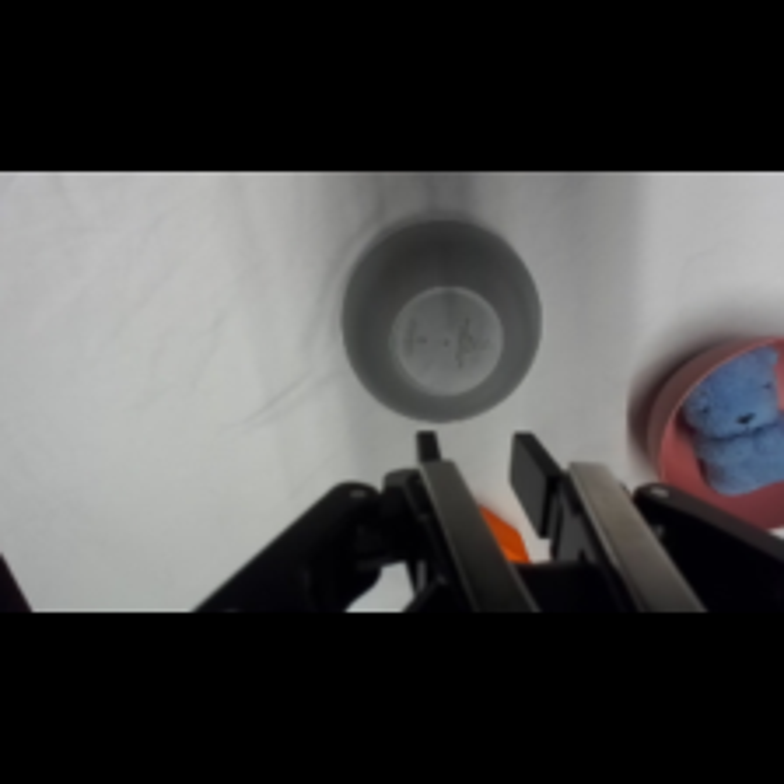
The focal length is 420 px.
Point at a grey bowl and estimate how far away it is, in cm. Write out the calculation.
Location: (439, 320)
Opposite edges: (442, 222), (442, 421)
Apparent size = 421 - 222 = 199 px
Actual size ≈ 16.7 cm
Depth = focal length · actual size / apparent size = 420 · 16.7 / 199 = 35.2 cm
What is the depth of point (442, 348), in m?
0.327
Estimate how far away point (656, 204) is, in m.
0.347
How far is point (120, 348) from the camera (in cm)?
39.1
